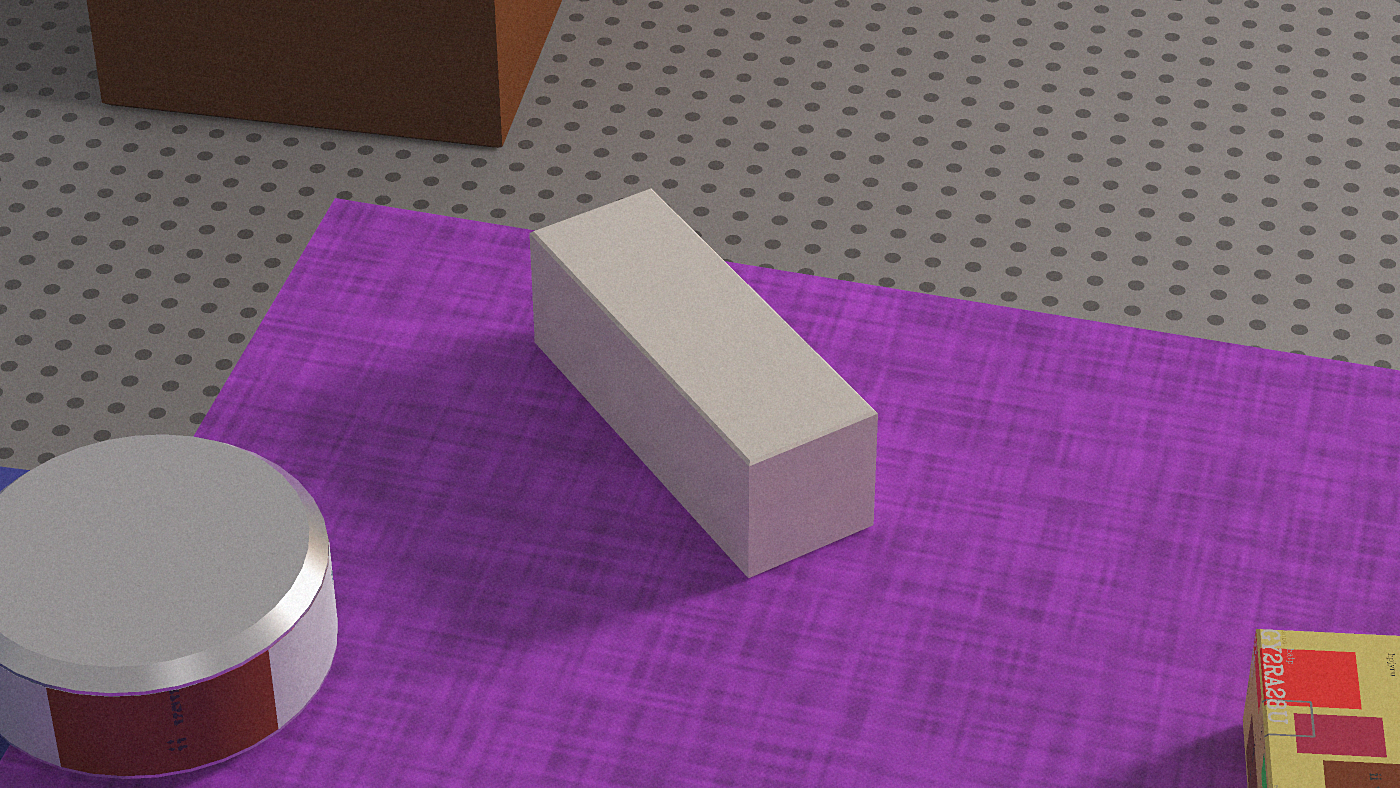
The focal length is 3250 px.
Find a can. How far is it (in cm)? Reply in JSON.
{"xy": [159, 606], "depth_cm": 71.8}
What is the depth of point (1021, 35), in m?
2.13
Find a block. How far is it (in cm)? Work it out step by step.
Pixel: (704, 381)
Opposite edges: (628, 445), (774, 312)
Size in pixels = √((774 - 628)² + (445 - 312)²) = 197 px
Physical size ≈ 5.1 cm
Distance = focal length × physical size / size in pixels = 3250 × 5.1 / 197 = 84.1 cm
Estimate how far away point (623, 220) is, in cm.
82.2
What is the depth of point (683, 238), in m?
0.82
